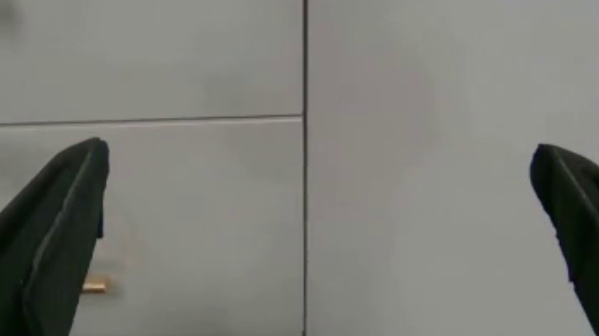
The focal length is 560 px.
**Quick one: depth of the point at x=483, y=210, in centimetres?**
Maybe 39 centimetres.

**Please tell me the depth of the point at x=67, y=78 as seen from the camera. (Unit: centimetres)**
Approximately 28 centimetres.

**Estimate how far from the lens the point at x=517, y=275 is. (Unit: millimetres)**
Looks like 451 millimetres.

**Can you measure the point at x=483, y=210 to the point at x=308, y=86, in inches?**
Close to 7 inches.

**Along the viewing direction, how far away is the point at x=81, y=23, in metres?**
Roughly 0.26 metres.

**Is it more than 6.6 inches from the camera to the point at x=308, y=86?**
yes

